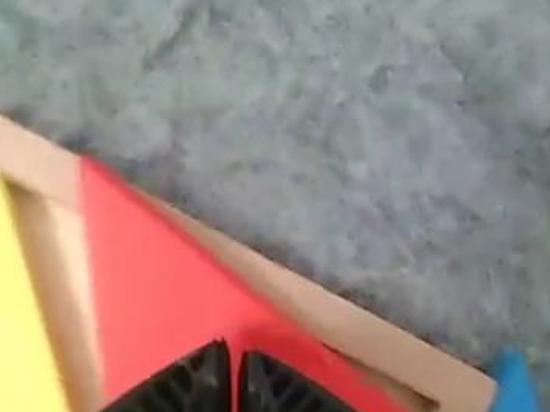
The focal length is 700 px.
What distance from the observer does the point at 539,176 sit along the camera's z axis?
0.16 m

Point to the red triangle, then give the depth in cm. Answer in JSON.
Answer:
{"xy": [152, 278], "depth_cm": 13.8}

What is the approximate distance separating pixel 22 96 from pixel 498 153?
10.5 centimetres

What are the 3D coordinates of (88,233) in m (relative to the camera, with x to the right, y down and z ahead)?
(-0.037, 0.005, 0.137)

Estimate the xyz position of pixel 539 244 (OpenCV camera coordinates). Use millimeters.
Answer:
(60, 9, 161)

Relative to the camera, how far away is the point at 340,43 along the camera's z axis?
158 millimetres

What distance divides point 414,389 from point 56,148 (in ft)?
0.29

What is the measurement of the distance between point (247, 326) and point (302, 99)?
0.170 feet

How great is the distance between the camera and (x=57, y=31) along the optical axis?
151 mm

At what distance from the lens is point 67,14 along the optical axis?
0.15 m

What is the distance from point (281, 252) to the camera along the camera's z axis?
0.15 m

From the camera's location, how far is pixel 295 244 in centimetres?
15.4

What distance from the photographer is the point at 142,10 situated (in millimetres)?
154

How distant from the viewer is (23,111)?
0.489 ft

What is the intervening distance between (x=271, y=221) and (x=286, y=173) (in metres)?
0.01
